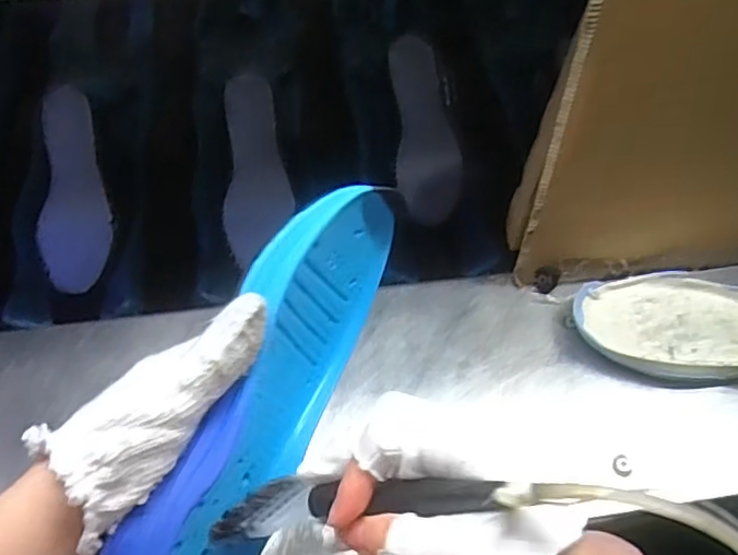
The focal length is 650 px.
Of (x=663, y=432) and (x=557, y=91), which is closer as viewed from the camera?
(x=557, y=91)

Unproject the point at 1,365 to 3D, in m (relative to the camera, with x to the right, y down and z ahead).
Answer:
(-0.323, 0.077, 0.576)

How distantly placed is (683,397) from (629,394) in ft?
0.17

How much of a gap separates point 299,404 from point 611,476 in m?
0.31

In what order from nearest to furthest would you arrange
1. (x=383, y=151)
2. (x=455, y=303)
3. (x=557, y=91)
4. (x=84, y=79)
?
(x=557, y=91), (x=455, y=303), (x=383, y=151), (x=84, y=79)

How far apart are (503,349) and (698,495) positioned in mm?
195

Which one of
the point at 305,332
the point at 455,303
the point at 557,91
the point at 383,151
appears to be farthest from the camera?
the point at 383,151

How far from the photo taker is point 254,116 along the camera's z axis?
724mm

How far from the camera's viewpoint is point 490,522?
25.5cm

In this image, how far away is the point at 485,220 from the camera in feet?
2.44

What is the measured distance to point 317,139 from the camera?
31.75 inches

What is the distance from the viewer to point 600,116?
612 millimetres

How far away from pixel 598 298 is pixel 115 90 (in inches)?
25.51

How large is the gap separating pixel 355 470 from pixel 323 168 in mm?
544

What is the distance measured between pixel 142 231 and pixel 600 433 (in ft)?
1.66

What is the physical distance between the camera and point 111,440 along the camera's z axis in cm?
27.9

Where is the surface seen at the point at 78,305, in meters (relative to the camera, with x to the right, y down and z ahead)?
(-0.306, 0.029, 0.689)

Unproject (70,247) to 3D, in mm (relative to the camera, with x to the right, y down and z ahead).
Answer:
(-313, -32, 687)

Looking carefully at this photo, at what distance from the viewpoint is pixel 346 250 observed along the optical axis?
1.202ft

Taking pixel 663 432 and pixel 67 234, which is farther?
pixel 67 234

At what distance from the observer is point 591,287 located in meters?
0.61

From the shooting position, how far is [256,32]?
90.2cm

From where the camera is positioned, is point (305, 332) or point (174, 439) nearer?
point (174, 439)
